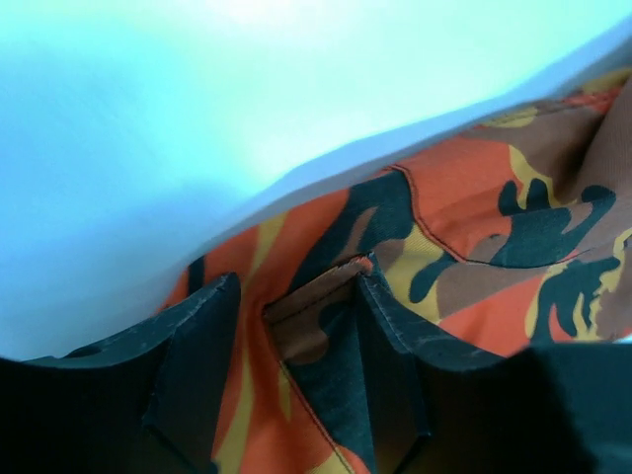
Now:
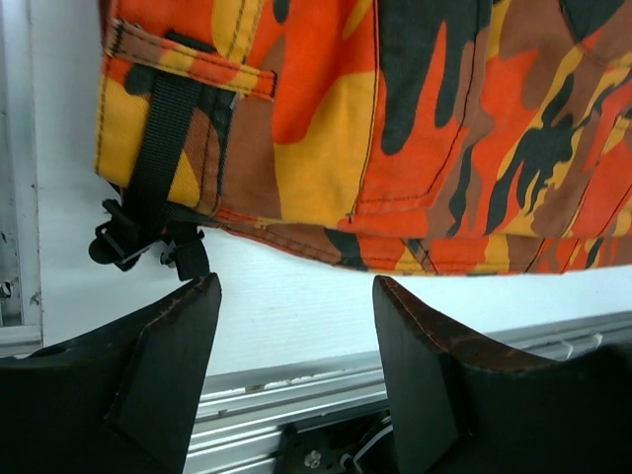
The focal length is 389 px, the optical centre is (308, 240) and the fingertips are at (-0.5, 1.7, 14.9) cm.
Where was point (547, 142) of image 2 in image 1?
[578, 273]
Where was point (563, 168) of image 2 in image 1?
[613, 274]
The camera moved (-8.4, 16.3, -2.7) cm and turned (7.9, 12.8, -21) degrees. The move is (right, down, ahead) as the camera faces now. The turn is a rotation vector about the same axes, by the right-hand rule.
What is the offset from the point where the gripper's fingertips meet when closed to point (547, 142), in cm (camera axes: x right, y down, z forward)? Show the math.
Match in image 1: (578, 273)
Lens distortion: small
Corrected for the turn = (578, 273) rotated by (-7.9, -12.8, 21) degrees = (438, 394)
Shift in y = 394 - 142 = 252 px
Pixels from centre = 394 - 240 = 154 px
Depth = (focal length * move down - pixels from centre * move ahead) / shift = (389 * 16.3 - 154 * (-2.7)) / 252 = (6340.7 - (-415.8)) / 252 = 6756.5 / 252 = 26.8 cm
Right of the camera ≈ 16.7 cm
Down from the camera ≈ -6.9 cm
From the fingertips = (right, down, depth) - fingertips = (16.7, -6.9, 26.8) - (-0.5, 1.7, 14.9) = (17.2, -8.6, 11.9) cm
Between the fingers? no
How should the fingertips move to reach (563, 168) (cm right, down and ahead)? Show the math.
Match in image 1: (613, 274)
Lens distortion: small
Corrected for the turn = (613, 274) rotated by (-7.9, -12.8, 21) degrees = (464, 404)
Shift in y = 404 - 168 = 236 px
Pixels from centre = 404 - 240 = 164 px
Depth = (focal length * move down - pixels from centre * move ahead) / shift = (389 * 16.3 - 164 * (-2.7)) / 236 = (6340.7 - (-442.8)) / 236 = 6783.5 / 236 = 28.7 cm
Right of the camera ≈ 19.1 cm
Down from the camera ≈ -5.4 cm
From the fingertips = (right, down, depth) - fingertips = (19.1, -5.4, 28.7) - (-0.5, 1.7, 14.9) = (19.6, -7.1, 13.8) cm
Between the fingers? no
